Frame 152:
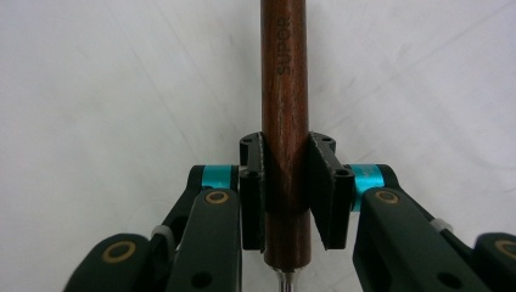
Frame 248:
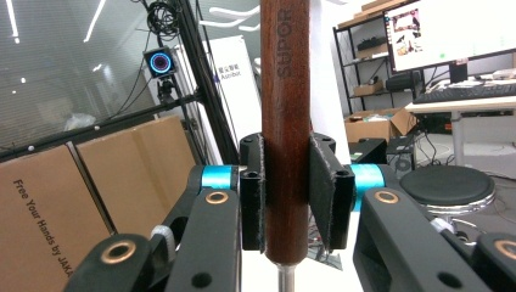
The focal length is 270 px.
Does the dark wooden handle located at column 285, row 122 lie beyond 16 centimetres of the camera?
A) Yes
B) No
B
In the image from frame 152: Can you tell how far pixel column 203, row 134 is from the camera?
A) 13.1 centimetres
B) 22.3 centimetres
A
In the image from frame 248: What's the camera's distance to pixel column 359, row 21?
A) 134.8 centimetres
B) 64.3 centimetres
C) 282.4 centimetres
C
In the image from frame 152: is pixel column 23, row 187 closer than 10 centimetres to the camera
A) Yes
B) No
B
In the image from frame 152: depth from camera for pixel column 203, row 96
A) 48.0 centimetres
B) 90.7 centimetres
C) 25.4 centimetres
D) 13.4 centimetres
D
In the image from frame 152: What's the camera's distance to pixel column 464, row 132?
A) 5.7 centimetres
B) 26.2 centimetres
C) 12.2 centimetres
C
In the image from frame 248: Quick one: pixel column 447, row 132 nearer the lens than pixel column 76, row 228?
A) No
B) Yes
A
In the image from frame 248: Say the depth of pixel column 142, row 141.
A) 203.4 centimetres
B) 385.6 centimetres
A
